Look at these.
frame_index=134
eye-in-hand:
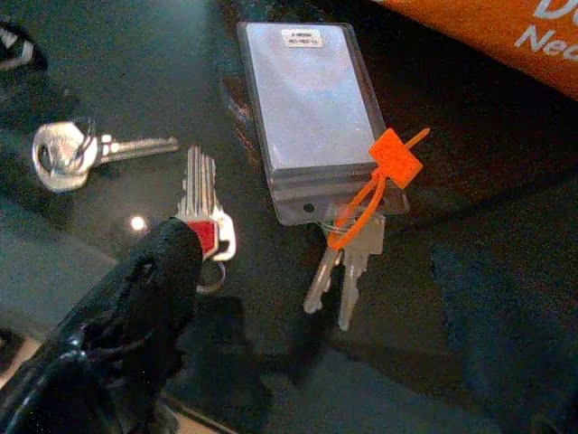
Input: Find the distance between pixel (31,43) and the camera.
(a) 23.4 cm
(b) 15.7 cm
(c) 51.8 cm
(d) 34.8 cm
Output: b
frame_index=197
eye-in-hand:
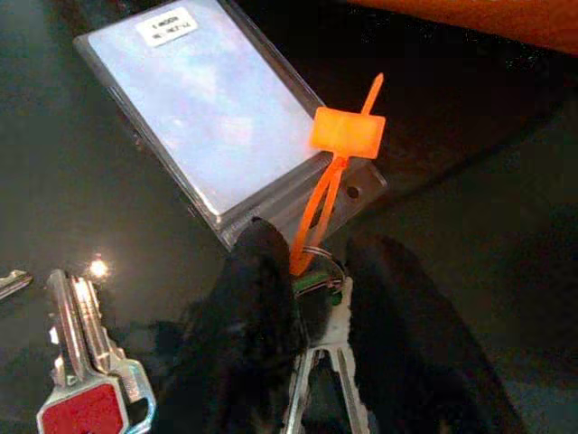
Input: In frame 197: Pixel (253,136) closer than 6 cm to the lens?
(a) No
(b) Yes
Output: a
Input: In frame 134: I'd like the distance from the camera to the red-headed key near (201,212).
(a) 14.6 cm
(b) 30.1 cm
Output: a
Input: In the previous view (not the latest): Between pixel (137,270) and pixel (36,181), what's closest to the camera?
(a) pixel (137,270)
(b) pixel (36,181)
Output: a
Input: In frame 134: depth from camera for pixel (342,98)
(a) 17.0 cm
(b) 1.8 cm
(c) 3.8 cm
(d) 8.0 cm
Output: a
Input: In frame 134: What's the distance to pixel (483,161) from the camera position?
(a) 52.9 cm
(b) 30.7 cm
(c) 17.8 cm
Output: c
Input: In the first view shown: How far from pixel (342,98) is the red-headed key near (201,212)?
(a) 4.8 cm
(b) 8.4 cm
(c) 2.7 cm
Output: b
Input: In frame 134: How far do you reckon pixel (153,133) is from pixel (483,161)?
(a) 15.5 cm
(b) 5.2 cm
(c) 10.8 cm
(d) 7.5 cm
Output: a
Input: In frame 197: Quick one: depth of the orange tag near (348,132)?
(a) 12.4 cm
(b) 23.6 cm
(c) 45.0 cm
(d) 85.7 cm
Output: a
